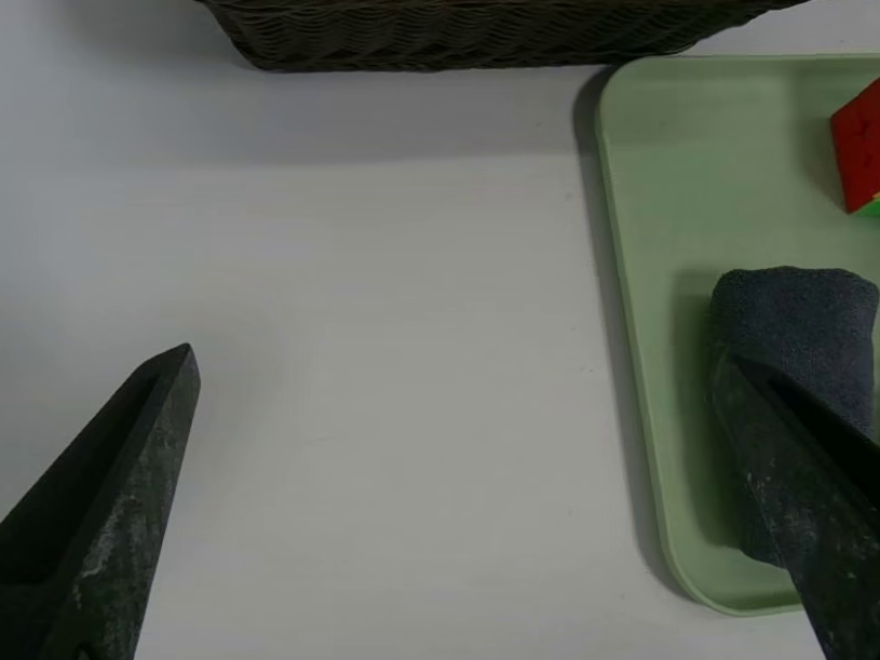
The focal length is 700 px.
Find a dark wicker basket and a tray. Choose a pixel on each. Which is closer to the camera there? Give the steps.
Dark wicker basket: at (294, 34), depth ≈ 29.4 cm
Tray: at (720, 176), depth ≈ 34.8 cm
Comparison: 29.4 < 34.8
Closer to the camera: dark wicker basket
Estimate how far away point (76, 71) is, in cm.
32.5
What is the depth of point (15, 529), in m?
0.080
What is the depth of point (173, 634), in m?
0.281
